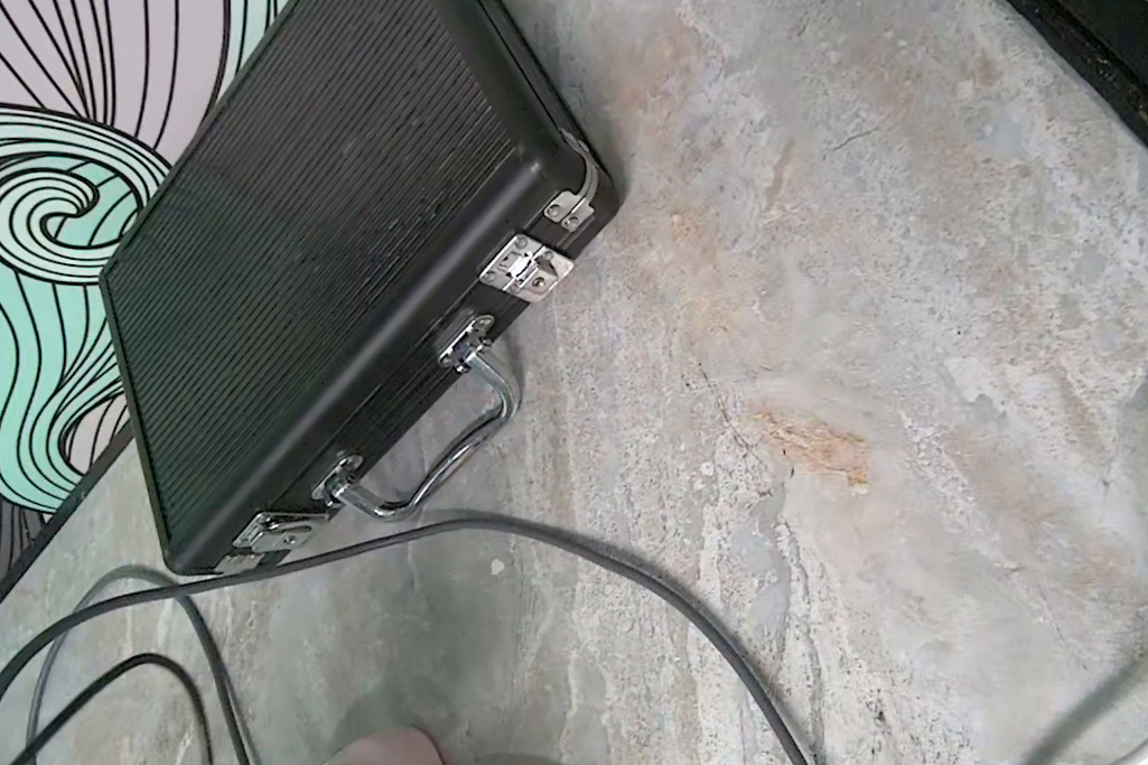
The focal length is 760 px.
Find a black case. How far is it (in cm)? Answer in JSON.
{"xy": [388, 152], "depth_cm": 35.8}
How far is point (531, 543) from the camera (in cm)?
37.0
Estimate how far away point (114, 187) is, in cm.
45.5
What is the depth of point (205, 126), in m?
0.436
